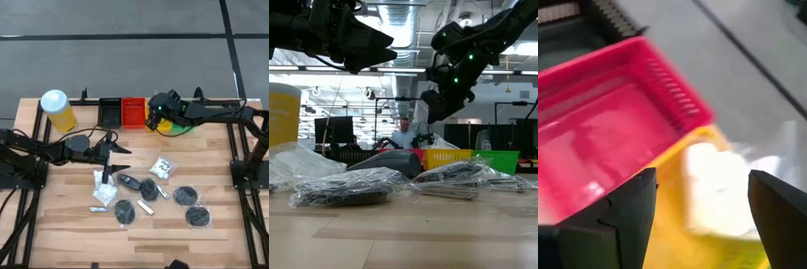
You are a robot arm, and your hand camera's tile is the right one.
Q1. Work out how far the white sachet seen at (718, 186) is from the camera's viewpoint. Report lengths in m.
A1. 0.182 m.

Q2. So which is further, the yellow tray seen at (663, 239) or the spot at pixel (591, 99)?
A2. The spot at pixel (591, 99).

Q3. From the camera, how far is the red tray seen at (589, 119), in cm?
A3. 24.7 cm.

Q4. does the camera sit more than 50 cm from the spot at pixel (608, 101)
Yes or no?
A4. No.

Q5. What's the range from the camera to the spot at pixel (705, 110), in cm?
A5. 22.9 cm.

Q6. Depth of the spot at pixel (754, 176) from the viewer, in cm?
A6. 9.6 cm.

